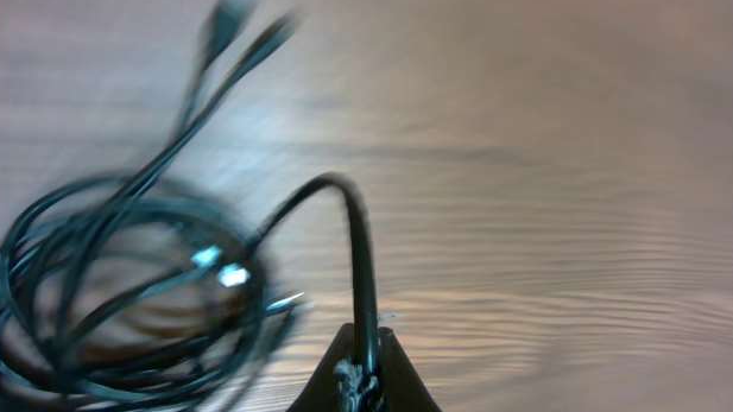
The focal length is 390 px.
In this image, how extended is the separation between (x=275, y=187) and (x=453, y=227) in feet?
0.45

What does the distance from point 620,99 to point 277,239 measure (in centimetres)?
37.6

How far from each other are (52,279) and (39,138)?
65mm

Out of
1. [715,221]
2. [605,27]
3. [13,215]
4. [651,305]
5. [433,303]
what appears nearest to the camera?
[13,215]

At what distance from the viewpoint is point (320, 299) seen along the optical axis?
242 mm

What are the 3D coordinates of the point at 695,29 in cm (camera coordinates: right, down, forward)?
(40.1, -21.6, 46.0)

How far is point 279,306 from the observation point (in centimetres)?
23.0

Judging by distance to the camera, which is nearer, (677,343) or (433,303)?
(433,303)

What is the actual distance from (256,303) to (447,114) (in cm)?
18.6

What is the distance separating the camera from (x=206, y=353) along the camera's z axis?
21.1 cm

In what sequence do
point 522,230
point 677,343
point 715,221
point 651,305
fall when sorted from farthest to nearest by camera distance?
point 715,221 > point 677,343 > point 651,305 > point 522,230

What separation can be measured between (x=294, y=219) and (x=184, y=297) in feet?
0.24

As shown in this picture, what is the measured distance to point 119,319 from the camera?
0.631 ft

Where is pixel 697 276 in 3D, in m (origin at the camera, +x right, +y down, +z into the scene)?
(0.421, 0.089, 0.477)

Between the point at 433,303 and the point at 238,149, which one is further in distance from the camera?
the point at 433,303

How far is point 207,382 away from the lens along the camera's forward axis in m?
0.21

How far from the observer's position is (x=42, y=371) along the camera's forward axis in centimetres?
17.8

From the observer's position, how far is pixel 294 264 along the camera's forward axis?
9.20 inches

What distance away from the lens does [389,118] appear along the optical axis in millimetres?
263

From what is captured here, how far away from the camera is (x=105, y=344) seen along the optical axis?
19.0 centimetres

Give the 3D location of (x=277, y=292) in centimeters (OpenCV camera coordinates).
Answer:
(-5.3, 5.1, 22.9)

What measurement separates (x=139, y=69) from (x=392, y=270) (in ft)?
0.62

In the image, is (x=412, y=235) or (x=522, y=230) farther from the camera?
(x=522, y=230)
